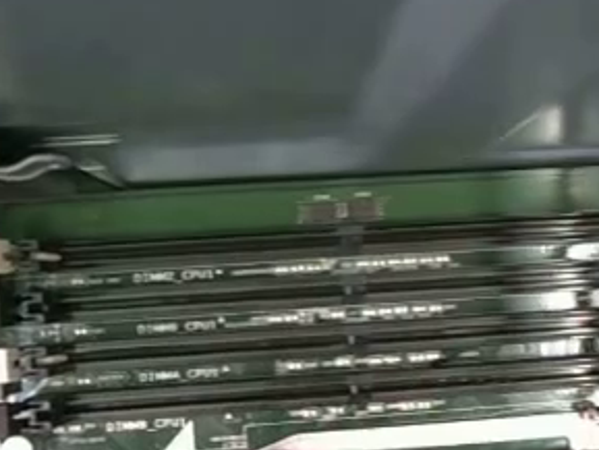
| nearer to lens (the spot at pixel (384, 225) / the spot at pixel (30, 160)) | the spot at pixel (30, 160) |
| sensor-to-spot at pixel (50, 131) distance | 6 inches |
| depth reading for the spot at pixel (266, 121) | 5 inches |
| sensor-to-spot at pixel (340, 285) distance | 7 inches |
| the spot at pixel (409, 135) camera depth | 6 inches |
| the spot at pixel (50, 131) → the spot at pixel (384, 225) length | 3 inches |
